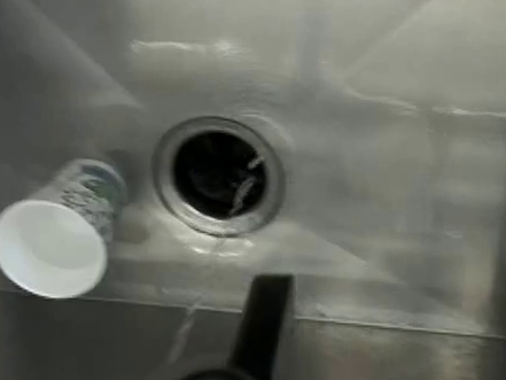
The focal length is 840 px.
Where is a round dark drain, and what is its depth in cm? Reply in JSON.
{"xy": [217, 160], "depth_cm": 75.5}
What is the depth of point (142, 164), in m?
0.754
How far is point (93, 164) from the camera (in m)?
0.741
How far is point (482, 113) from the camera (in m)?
0.711
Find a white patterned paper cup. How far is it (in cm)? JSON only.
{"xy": [54, 229], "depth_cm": 67.0}
